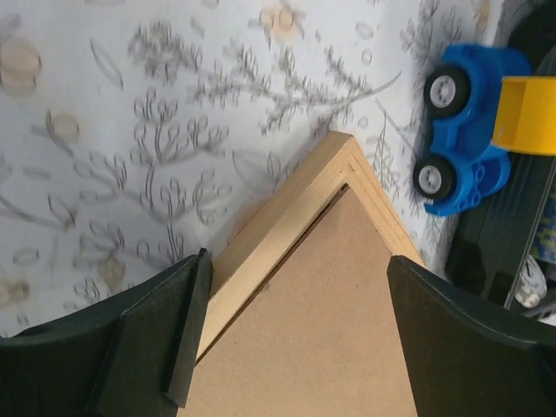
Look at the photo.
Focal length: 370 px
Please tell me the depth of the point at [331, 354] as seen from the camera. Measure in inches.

Its depth is about 7.9 in.

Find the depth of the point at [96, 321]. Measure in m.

It's roughly 0.081 m from the lens.

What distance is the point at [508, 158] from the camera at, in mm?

220 mm, roughly.

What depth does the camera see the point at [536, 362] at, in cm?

I'd say 5.3 cm.

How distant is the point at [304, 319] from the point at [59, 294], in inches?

Close to 4.1 in.

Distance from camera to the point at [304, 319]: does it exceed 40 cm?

no

